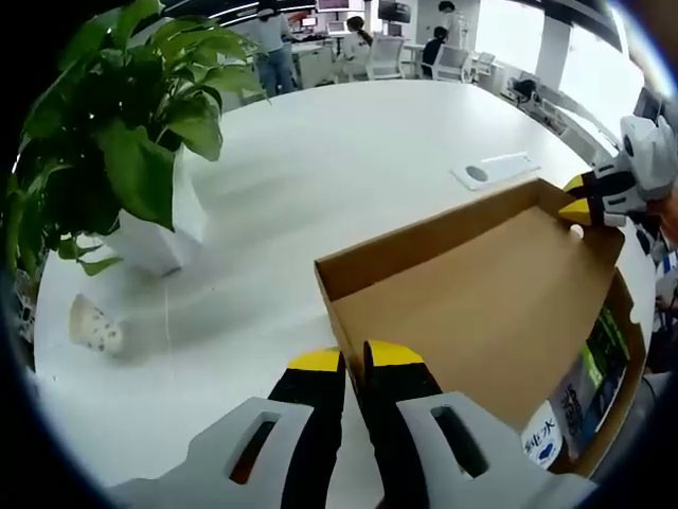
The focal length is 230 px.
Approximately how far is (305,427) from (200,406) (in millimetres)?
196

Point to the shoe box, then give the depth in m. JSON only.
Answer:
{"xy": [498, 286], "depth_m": 0.162}

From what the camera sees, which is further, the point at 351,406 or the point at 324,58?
the point at 324,58

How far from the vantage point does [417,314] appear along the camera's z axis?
0.520ft

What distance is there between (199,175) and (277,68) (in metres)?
2.230

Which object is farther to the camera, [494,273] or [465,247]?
[465,247]

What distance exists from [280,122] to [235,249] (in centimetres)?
35.4

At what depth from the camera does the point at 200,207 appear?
281mm

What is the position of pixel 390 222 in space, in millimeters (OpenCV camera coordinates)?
(50, -30, 264)

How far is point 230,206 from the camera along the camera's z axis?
292 mm

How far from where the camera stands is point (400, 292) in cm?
17.2

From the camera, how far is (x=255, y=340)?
0.188 m

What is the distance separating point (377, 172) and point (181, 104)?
0.271 m

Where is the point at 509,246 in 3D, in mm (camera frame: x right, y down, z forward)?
(164, -1, 188)

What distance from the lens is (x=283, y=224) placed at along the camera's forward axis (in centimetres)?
26.7

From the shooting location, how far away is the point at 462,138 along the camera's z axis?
392mm

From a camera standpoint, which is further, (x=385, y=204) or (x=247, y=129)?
(x=247, y=129)

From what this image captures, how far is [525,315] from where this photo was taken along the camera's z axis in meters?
0.142
